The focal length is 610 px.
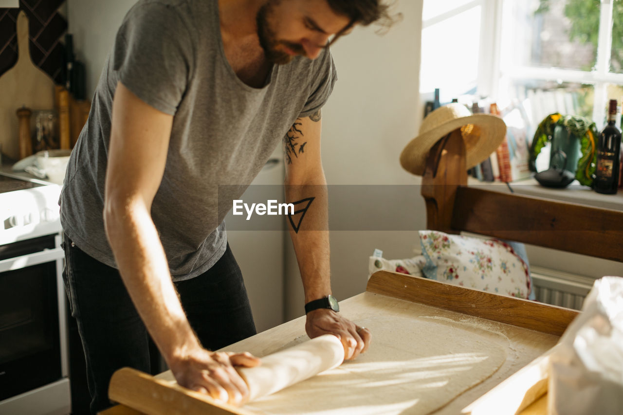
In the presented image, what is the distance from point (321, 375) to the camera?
40.1 inches

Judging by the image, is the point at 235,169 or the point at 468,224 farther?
the point at 468,224

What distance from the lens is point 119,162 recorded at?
878 mm

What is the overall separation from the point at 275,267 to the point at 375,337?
1.66m

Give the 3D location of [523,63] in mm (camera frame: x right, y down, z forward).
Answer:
(920, -628, 2637)

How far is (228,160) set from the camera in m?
1.15

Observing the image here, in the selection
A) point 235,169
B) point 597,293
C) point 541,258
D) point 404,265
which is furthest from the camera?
point 541,258

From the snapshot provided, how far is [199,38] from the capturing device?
37.7 inches

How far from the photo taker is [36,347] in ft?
6.86

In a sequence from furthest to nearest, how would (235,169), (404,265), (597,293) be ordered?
(404,265) > (235,169) > (597,293)

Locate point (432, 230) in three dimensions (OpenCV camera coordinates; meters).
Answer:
(0.41, 0.08, 2.08)

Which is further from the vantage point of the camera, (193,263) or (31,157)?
(31,157)

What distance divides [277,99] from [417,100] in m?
1.34

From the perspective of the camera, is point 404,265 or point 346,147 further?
point 346,147

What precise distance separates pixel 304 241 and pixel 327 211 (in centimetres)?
9

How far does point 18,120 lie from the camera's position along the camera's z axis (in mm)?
2576

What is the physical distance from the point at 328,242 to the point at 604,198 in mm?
1268

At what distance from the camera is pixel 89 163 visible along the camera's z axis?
3.94ft

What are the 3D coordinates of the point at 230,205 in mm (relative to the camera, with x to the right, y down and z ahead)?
(-176, -5, 1317)

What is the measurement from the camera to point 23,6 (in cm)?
256

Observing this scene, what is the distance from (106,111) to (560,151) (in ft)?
5.93

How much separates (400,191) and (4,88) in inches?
67.7

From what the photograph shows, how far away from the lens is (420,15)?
2.38 metres
